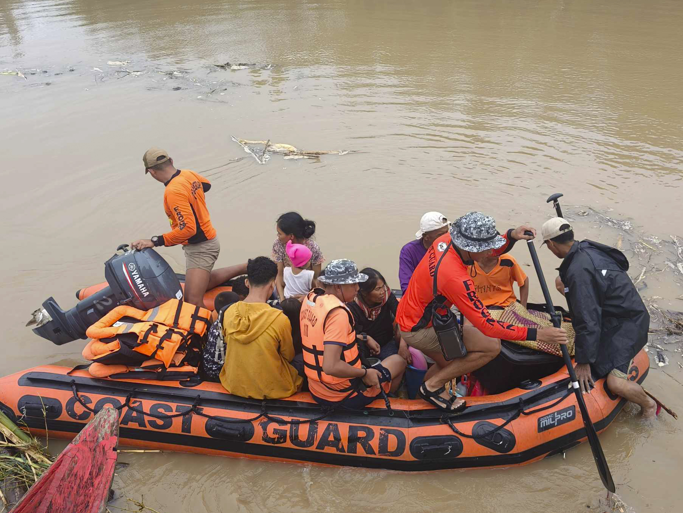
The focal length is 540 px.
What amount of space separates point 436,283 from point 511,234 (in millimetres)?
860

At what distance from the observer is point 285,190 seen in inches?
300

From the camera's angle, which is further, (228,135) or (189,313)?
(228,135)

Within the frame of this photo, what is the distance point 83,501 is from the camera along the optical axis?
10.2 ft

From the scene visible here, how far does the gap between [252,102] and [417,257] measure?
7.29 metres

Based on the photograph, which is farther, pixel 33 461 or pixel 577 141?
pixel 577 141

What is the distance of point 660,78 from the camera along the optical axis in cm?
1036

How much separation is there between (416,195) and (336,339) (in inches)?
175

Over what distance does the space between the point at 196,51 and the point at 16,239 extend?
8807 millimetres

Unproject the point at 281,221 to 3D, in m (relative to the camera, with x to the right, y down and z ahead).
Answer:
(-0.48, -0.28, 4.29)

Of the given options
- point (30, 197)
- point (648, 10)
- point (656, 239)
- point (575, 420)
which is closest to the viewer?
point (575, 420)

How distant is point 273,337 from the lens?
3.43m

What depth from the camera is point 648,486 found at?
11.3 ft

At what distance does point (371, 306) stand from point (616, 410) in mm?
1802

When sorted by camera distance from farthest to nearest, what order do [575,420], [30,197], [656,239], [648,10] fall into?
[648,10] > [30,197] > [656,239] > [575,420]

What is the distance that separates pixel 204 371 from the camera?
3.98 m

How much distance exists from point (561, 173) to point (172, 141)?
6188 millimetres

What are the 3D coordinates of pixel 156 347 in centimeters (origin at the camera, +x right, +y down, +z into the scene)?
(-131, 65, 382)

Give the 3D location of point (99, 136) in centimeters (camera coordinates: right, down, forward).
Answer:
(-427, -211, 953)

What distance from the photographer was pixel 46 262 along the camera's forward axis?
6.45 m

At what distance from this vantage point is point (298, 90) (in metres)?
11.0

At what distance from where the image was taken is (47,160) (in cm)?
878

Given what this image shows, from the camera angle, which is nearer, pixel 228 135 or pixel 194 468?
pixel 194 468
